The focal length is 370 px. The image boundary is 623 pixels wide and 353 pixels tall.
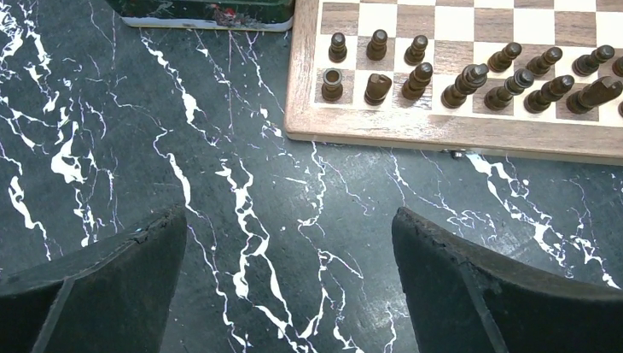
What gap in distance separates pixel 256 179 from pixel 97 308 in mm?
235

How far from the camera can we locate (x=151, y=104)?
1.076ft

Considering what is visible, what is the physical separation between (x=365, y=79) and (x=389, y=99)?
25 mm

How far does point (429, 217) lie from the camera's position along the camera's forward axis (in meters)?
0.303

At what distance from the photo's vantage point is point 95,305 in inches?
3.13

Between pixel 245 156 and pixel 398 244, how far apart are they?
201 millimetres

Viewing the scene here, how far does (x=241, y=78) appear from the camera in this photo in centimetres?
32.8

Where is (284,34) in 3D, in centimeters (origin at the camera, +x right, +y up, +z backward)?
(-2.5, 12.9, -33.2)

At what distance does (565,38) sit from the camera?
294 mm

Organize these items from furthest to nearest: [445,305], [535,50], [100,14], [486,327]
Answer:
1. [100,14]
2. [535,50]
3. [445,305]
4. [486,327]

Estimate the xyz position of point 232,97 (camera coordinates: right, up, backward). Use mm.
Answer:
(-71, 70, -326)

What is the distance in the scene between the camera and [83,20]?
345mm

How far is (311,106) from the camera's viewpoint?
0.969ft

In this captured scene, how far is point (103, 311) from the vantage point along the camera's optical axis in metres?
0.083

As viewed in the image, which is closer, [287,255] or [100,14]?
[287,255]

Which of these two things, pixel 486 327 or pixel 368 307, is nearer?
pixel 486 327

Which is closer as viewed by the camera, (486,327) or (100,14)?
(486,327)

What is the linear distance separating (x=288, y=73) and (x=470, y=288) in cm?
27.4

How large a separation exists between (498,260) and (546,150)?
232 mm

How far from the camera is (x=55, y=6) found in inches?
13.72

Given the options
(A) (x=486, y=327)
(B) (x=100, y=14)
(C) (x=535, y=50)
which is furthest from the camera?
(B) (x=100, y=14)

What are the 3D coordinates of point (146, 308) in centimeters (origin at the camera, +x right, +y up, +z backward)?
(-4.9, -3.9, -10.7)

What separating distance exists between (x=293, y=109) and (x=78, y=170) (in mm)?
203
